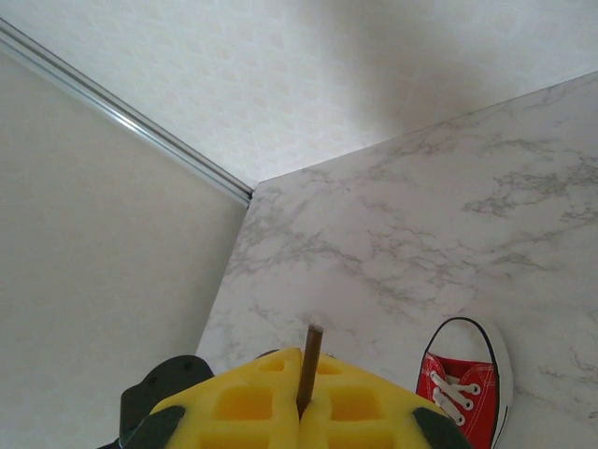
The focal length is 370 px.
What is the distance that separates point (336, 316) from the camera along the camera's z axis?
0.56m

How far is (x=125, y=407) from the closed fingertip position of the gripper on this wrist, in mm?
223

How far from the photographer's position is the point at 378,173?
641mm

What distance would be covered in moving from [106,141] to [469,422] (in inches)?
31.91

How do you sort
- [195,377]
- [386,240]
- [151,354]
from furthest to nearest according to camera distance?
1. [151,354]
2. [386,240]
3. [195,377]

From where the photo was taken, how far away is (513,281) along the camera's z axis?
402mm

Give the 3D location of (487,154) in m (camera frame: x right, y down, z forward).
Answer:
(0.258, -0.100, 0.500)

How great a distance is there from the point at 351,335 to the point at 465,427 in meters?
0.21

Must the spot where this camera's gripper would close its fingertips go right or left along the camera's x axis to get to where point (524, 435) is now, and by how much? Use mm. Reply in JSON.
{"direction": "right", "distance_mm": 206}

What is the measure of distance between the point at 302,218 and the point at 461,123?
33.3 cm

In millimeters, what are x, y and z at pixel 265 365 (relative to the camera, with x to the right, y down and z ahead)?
(-7, 30, 81)

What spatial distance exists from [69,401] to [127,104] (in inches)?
23.75

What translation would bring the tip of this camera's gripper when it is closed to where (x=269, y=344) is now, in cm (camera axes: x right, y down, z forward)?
(-5.1, 16.7, 54.3)

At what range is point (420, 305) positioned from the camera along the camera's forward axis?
46.9 cm

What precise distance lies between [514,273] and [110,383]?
0.75 m

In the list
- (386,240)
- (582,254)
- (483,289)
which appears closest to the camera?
(582,254)

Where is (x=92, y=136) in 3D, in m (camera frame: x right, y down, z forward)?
(-0.432, -0.192, 0.766)

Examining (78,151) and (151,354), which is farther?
(151,354)

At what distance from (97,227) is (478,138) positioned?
0.72 metres

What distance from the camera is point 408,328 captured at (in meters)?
0.46

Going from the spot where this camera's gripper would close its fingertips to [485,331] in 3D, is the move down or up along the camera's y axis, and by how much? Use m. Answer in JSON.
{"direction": "down", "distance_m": 0.066}

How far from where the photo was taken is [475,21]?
0.43 meters

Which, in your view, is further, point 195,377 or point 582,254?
point 582,254

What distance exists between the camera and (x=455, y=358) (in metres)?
0.36

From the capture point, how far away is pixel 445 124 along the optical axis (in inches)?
22.92

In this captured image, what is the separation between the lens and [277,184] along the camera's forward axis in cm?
88.0

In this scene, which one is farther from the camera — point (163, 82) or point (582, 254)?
point (163, 82)
